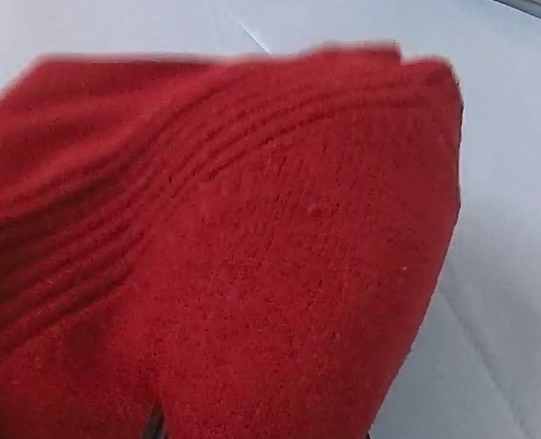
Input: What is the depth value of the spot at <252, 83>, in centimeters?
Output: Its depth is about 15.0 cm.
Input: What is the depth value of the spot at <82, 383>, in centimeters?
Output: Its depth is about 10.9 cm.
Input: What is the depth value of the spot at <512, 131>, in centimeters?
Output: Its depth is about 30.2 cm.
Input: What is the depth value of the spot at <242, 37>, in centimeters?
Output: Its depth is about 36.3 cm.
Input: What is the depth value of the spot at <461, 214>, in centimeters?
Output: Its depth is about 24.3 cm.
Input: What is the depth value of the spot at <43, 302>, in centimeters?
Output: Its depth is about 11.9 cm.
